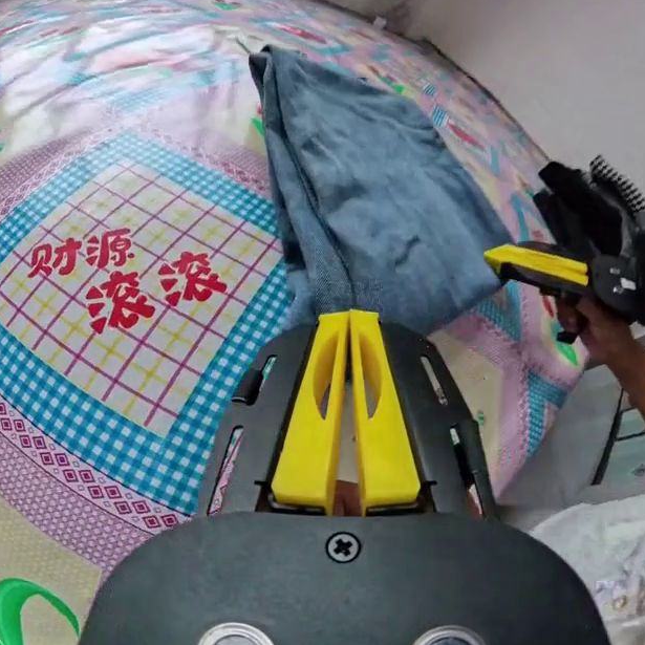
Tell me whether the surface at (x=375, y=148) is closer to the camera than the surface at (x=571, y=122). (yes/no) yes
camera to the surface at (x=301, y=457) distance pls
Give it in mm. 71 millimeters
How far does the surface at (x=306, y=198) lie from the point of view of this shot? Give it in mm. 213 millimeters
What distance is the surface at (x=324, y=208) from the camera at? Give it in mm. 210 millimeters
